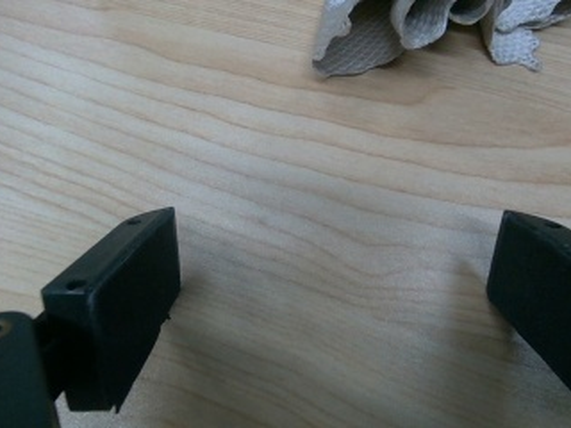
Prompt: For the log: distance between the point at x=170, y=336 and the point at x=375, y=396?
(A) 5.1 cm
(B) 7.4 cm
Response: A

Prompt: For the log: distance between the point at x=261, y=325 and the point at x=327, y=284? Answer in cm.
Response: 2.0 cm

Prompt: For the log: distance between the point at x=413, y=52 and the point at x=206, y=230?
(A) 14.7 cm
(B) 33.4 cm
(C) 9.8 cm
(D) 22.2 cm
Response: C

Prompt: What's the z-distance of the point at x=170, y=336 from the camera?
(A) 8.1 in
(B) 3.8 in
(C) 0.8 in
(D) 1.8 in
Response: B

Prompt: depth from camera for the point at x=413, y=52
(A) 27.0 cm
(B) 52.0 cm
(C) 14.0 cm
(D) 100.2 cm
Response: C

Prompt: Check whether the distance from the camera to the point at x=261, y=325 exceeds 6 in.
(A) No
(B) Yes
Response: A

